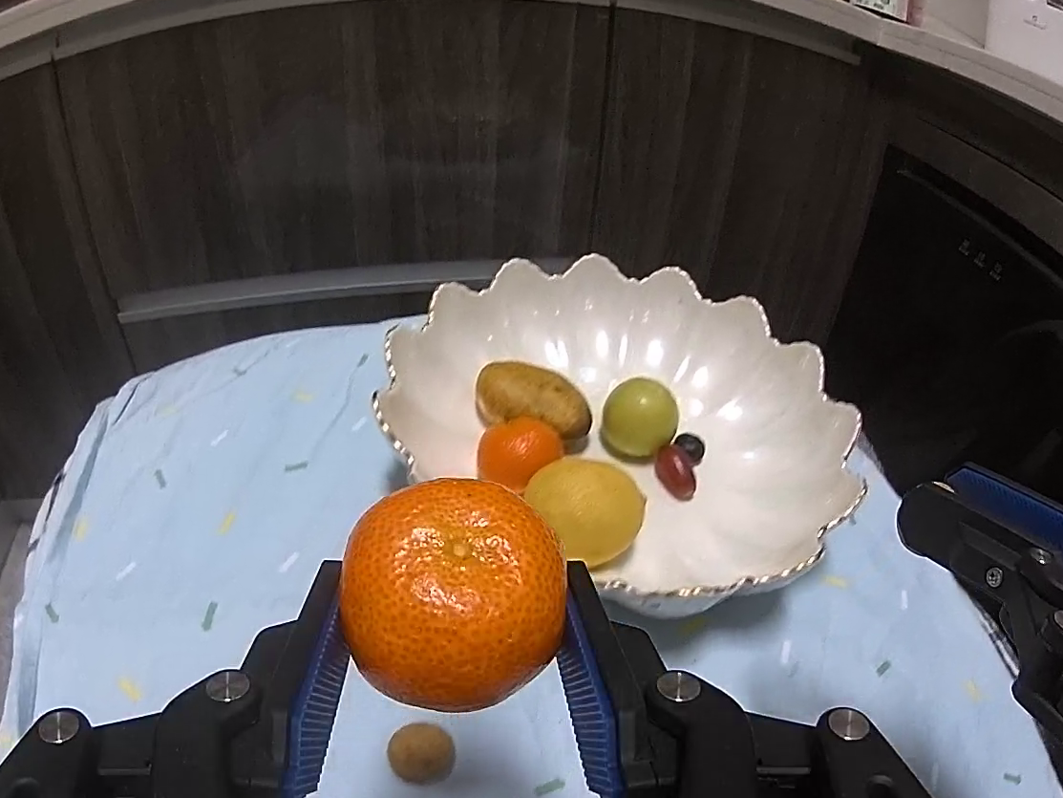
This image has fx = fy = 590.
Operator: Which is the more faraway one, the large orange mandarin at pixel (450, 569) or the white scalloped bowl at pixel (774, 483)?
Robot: The more distant is the white scalloped bowl.
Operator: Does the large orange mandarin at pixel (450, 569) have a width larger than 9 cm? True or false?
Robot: false
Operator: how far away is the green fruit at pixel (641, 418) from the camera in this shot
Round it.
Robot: I'd estimate 33 cm.
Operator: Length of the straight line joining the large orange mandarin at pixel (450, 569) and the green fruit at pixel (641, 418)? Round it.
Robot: Roughly 26 cm.
